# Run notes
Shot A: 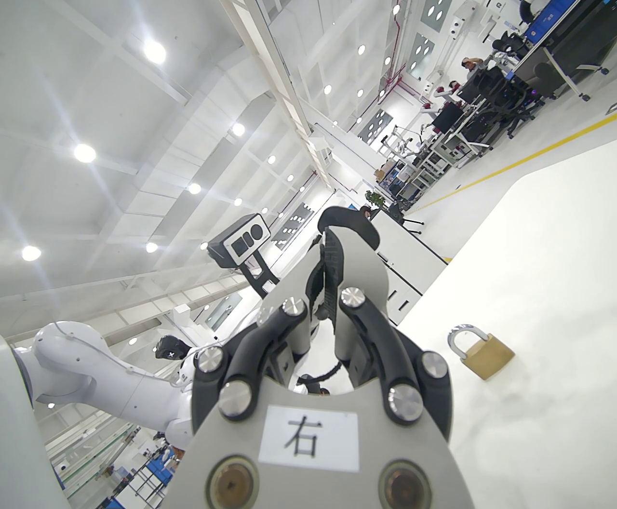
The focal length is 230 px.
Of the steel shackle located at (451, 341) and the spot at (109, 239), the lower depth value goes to the steel shackle located at (451, 341).
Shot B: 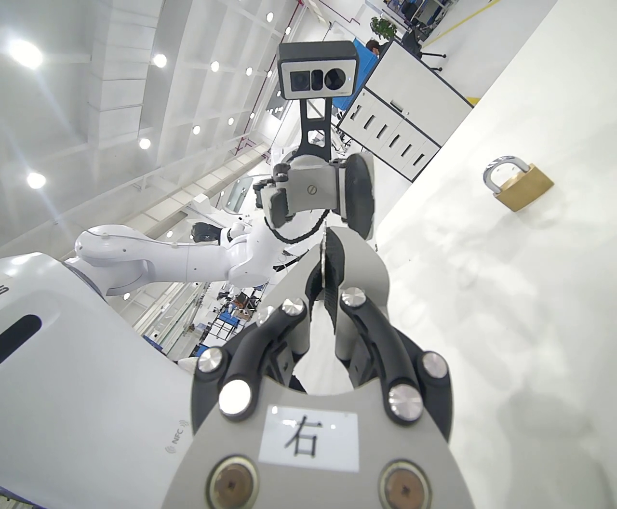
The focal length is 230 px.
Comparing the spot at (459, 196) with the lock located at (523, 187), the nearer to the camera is the lock located at (523, 187).
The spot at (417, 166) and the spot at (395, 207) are 1.6 metres apart.
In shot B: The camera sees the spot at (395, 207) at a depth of 0.5 metres.
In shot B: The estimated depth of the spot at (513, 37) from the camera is 1.8 metres.
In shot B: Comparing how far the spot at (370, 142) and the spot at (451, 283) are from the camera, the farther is the spot at (370, 142).
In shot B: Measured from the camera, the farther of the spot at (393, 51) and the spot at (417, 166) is the spot at (417, 166).
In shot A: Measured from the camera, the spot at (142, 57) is 2.6 metres away.
